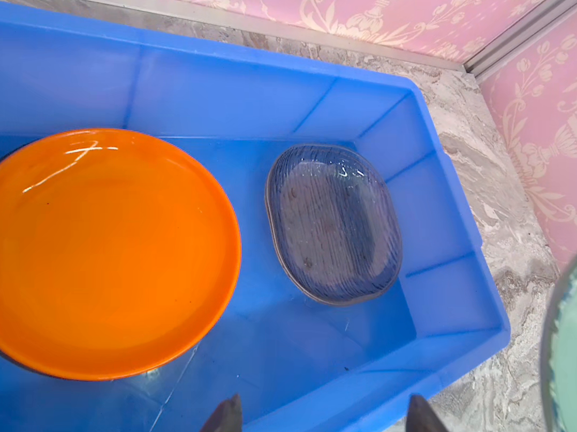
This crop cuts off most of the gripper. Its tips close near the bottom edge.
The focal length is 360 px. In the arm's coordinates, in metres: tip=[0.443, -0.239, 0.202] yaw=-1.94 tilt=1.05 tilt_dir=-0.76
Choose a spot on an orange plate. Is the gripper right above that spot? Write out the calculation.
Orange plate: at (93, 256)
Going straight down, the gripper lands at: (163, 410)
Gap right in the image ≈ -0.059 m
Gap up in the image ≈ 0.079 m
Image right, in the arm's axes = (cos(yaw), sin(yaw)) = (cos(-1.94), sin(-1.94)) = (-0.361, -0.933)
Image up, in the arm's axes = (-sin(yaw), cos(yaw)) = (0.933, -0.361)
Move = gap right * image right + gap up * image up = -0.059 * (-0.361, -0.933) + 0.079 * (0.933, -0.361) = (0.095, 0.027) m
New position = tip + move = (0.443, -0.239) + (0.095, 0.027) = (0.538, -0.212) m
Length of the move = sqrt(0.095^2 + 0.027^2) = 0.099 m
Lined up (within 0.02 m)? 0.099 >= 0.02, so no
